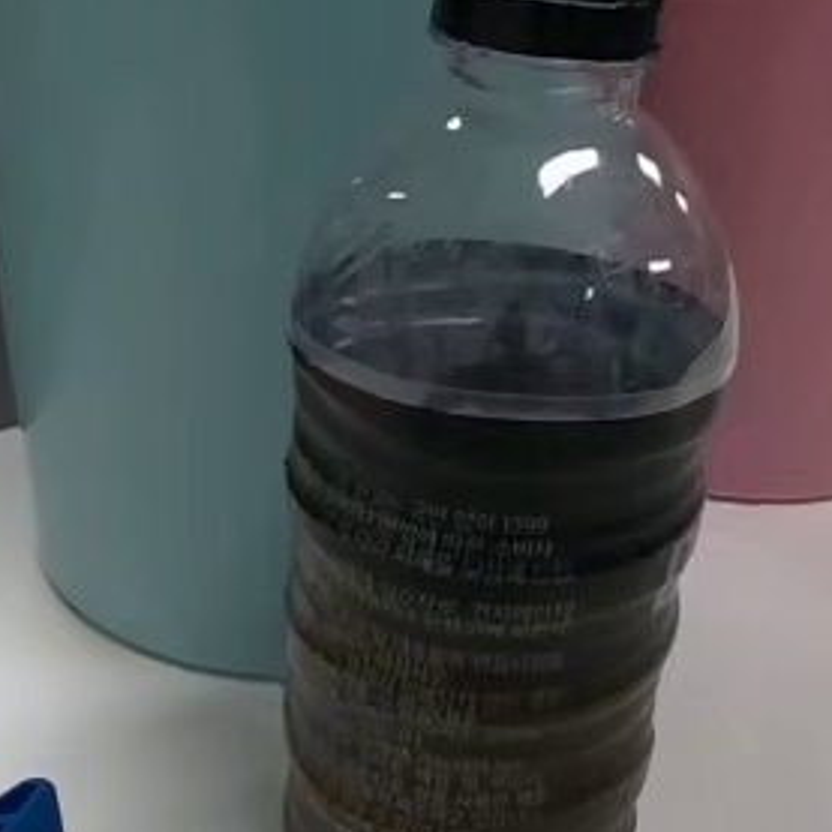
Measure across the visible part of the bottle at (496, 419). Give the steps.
True span ≈ 6.1 cm
Edges: (296, 415), (711, 424)
Span in the image = √((711 − 296)² + (424 − 415)²) = 415 px
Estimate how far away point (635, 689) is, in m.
0.193
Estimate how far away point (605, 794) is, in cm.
20.1
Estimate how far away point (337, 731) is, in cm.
19.4
